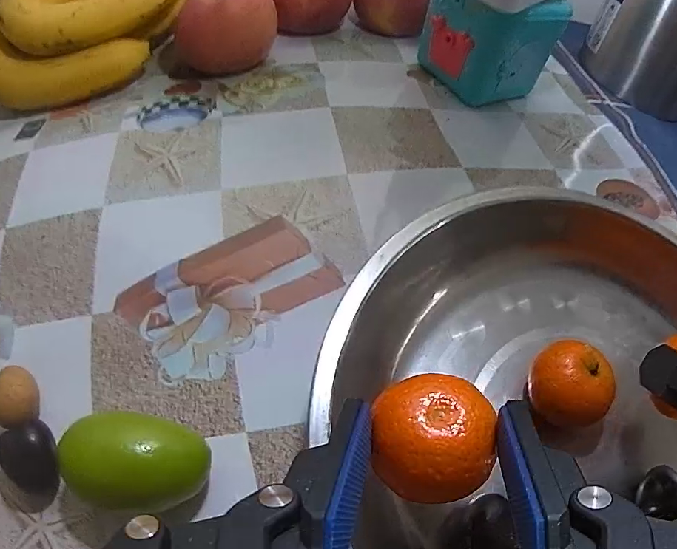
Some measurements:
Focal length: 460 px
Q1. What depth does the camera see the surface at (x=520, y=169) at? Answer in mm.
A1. 258 mm.

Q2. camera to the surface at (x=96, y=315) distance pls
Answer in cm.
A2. 18.9 cm.

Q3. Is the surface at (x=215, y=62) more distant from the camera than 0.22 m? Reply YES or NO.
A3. YES.

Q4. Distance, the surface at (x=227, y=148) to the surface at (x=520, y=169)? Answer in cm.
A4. 17.5 cm.

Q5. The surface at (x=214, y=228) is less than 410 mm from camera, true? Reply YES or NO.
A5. YES.

